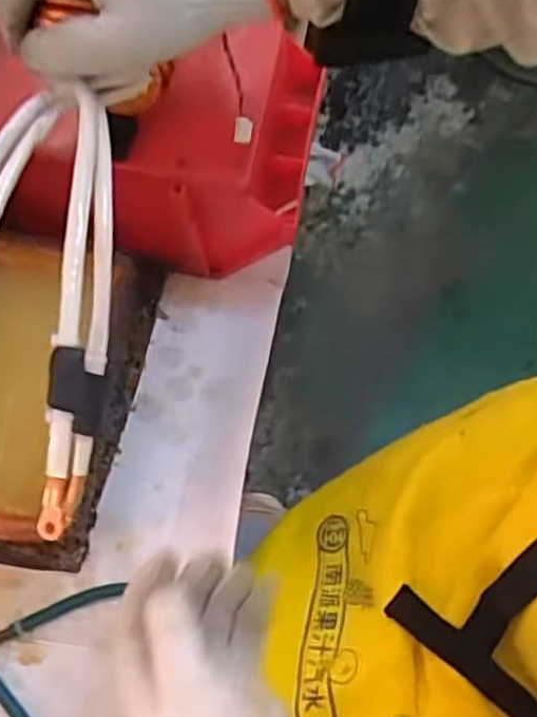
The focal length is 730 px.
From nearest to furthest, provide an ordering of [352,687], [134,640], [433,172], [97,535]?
[134,640] < [352,687] < [97,535] < [433,172]

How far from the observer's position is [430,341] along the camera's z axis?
1519 millimetres

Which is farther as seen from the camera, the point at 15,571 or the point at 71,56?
the point at 15,571

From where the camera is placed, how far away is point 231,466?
1.671ft

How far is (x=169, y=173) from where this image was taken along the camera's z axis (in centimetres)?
48.5

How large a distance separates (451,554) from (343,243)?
114.4 centimetres

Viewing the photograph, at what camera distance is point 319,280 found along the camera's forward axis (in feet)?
5.000

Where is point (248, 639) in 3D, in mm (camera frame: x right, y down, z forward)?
(-11, 155, 389)

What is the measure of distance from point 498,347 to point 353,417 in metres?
0.357

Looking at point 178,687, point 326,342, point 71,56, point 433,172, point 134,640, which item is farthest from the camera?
point 433,172

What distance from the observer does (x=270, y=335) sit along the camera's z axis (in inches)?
21.57

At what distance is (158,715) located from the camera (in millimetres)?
338

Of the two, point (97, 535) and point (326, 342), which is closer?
point (97, 535)

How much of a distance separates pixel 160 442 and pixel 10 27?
0.269 m

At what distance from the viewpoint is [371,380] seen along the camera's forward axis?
4.841ft

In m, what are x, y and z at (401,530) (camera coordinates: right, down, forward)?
(0.095, 0.123, 0.503)

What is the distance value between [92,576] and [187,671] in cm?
17.5

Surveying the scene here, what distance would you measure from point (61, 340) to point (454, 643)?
293mm

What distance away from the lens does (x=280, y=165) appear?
51.3 centimetres

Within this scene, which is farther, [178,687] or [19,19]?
[19,19]

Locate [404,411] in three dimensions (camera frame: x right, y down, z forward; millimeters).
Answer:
(276, 109, 1448)

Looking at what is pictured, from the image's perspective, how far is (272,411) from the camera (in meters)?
1.411

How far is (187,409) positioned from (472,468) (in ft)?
0.689
